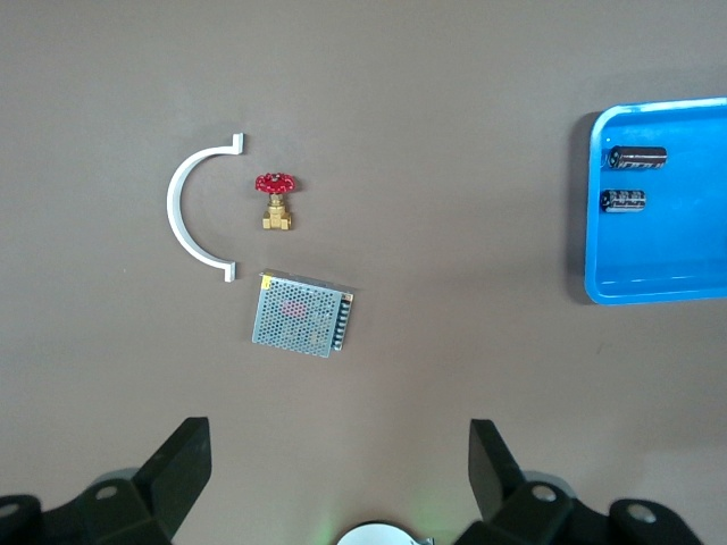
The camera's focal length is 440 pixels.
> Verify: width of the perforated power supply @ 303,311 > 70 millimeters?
yes
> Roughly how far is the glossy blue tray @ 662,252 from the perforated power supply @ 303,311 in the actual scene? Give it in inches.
20.3 inches
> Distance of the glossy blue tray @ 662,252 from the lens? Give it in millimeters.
621 millimeters
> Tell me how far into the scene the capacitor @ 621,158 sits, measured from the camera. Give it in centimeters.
56.3 centimeters
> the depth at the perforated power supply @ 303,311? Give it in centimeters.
60.7 centimeters
